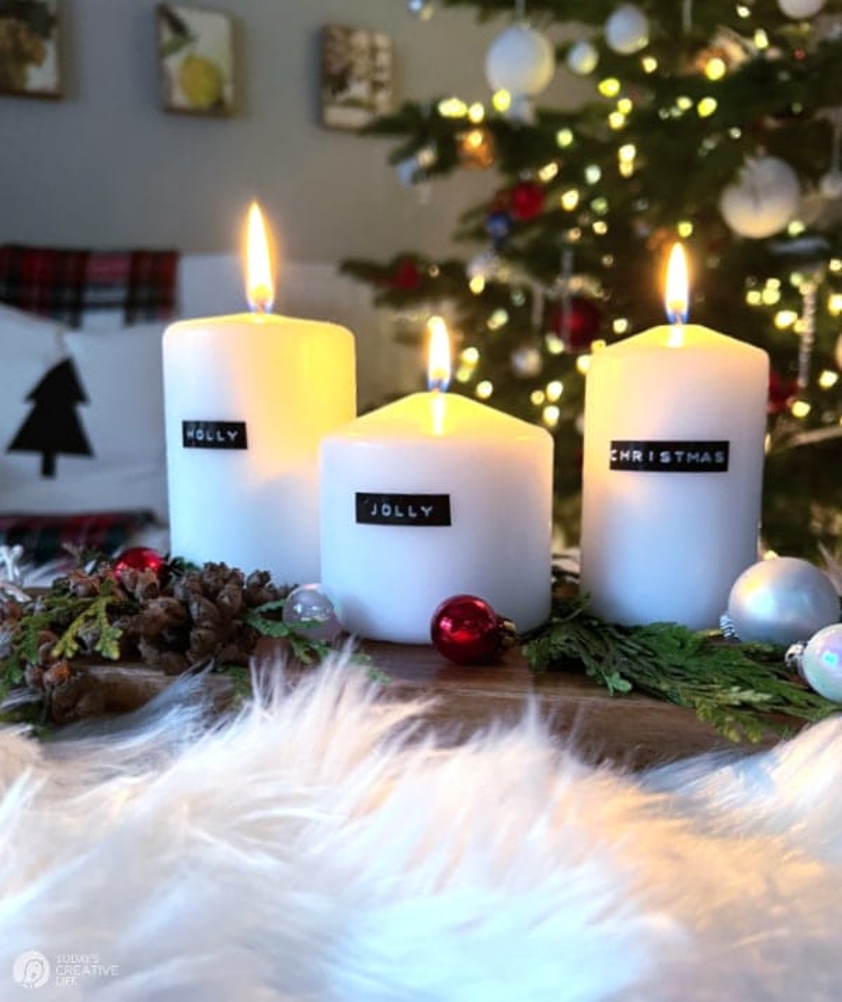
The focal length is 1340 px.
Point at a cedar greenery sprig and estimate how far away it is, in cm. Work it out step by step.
Location: (681, 671)
Edges: (535, 635), (838, 710)
Apparent span = √((838 - 535)² + (710 - 635)²) = 312 px
Actual span ≈ 9.6 cm
Distance = focal length × actual span / apparent span = 1340 × 9.6 / 312 = 41.2 cm
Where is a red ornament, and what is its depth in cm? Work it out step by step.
Location: (469, 630)
Edges: (431, 619), (511, 643)
Apparent span = √((511 - 431)² + (643 - 619)²) = 84 px
Actual span ≈ 2.6 cm
Distance = focal length × actual span / apparent span = 1340 × 2.6 / 84 = 41.5 cm
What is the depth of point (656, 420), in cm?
44.7
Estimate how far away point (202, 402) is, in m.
0.48
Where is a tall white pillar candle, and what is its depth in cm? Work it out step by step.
Location: (671, 475)
Edges: (654, 620), (685, 295)
Apparent span = √((685 - 654)² + (620 - 295)²) = 326 px
Actual span ≈ 11.0 cm
Distance = focal length × actual span / apparent span = 1340 × 11.0 / 326 = 45.2 cm
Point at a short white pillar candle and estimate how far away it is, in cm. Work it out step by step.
Location: (434, 515)
Edges: (322, 580), (552, 445)
Apparent span = √((552 - 322)² + (580 - 445)²) = 267 px
Actual span ≈ 8.9 cm
Distance = focal length × actual span / apparent span = 1340 × 8.9 / 267 = 44.7 cm
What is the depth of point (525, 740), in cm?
38.3
